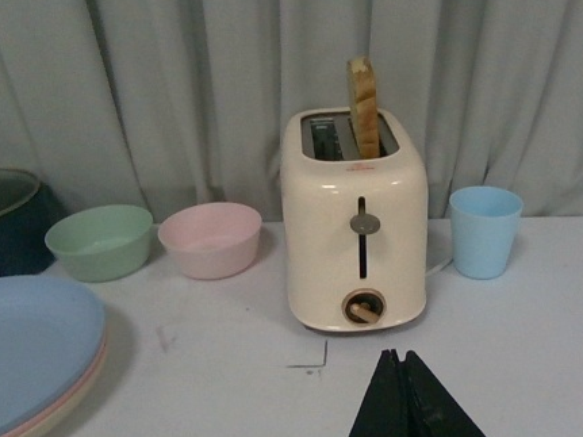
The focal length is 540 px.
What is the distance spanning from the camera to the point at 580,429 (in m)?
0.392

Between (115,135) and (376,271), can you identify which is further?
(115,135)

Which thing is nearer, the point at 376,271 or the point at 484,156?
the point at 376,271

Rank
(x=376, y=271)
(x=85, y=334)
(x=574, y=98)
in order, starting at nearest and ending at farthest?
(x=376, y=271) → (x=85, y=334) → (x=574, y=98)

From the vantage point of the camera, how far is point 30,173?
68.4 cm

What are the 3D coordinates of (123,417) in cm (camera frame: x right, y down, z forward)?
(-13.6, 16.2, 44.0)

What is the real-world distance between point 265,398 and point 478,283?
268mm

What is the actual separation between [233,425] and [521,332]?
0.920 ft

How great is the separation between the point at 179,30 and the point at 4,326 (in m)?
0.345

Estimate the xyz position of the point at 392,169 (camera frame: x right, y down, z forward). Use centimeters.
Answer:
(8.5, -4.1, 44.9)

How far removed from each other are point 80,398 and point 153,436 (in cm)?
6.6

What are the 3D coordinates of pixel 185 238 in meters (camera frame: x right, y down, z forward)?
(-0.126, 0.025, 0.660)

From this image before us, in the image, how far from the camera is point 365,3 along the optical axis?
56.9 centimetres

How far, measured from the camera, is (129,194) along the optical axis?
2.303ft

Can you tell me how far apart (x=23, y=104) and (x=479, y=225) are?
0.523 meters

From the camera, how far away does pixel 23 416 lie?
389 millimetres

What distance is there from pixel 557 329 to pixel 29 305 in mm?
522

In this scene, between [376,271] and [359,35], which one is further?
[359,35]

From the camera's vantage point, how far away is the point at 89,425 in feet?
1.428

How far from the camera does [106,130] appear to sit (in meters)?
0.653

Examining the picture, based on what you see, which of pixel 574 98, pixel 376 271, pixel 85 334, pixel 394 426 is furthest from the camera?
pixel 574 98

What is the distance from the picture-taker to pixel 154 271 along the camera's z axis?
0.634m

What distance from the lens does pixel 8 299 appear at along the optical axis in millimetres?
560
